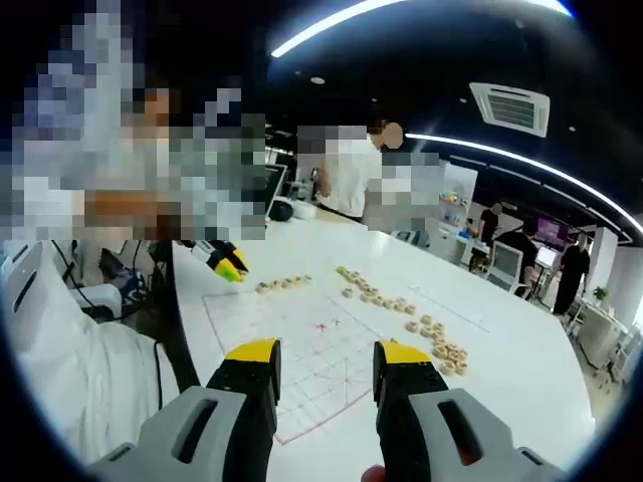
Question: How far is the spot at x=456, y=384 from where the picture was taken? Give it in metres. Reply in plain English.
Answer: From the viewpoint of this photo, the spot at x=456, y=384 is 0.238 m away.

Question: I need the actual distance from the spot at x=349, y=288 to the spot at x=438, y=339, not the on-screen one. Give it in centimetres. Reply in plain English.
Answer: The spot at x=438, y=339 lies at a distance from the spot at x=349, y=288 of about 23.5 cm.

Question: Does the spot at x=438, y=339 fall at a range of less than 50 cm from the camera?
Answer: yes

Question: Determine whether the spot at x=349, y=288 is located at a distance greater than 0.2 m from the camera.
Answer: yes

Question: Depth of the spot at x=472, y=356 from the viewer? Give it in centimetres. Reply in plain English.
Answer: Measured from the camera, the spot at x=472, y=356 is 30.6 cm away.

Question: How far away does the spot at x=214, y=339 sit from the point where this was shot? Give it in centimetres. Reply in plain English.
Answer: The spot at x=214, y=339 appears at a camera distance of 24.4 cm.

